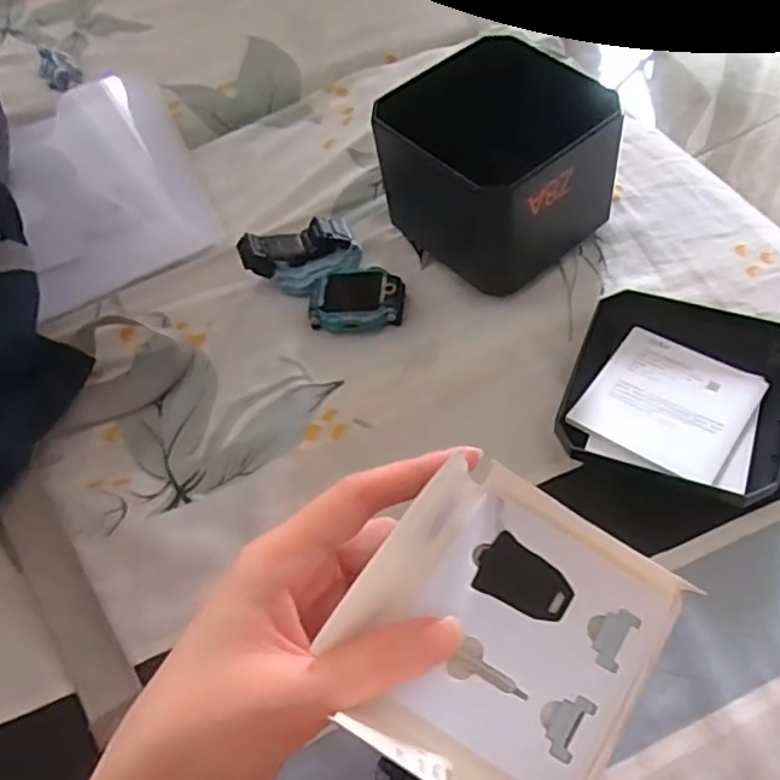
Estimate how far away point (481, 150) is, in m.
0.352
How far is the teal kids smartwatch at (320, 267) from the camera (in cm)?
40.8
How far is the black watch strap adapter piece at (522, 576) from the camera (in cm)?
24.1
